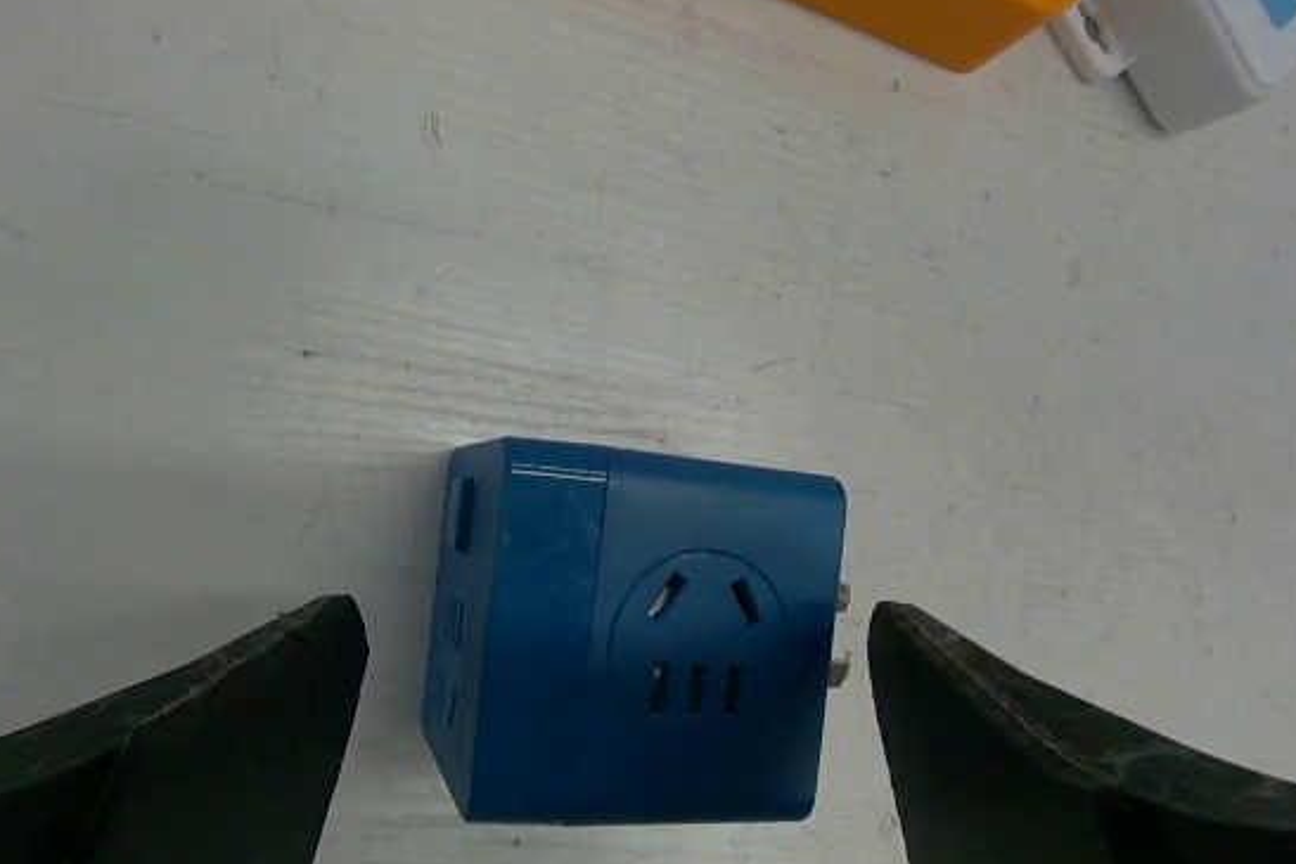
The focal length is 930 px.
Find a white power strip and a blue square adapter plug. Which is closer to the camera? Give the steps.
White power strip: at (1209, 22), depth ≈ 21.9 cm
Blue square adapter plug: at (633, 616), depth ≈ 14.5 cm
Depths: 14.5 < 21.9
Closer to the camera: blue square adapter plug
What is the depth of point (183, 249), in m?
0.17
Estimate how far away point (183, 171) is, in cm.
17.3
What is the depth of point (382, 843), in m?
0.19
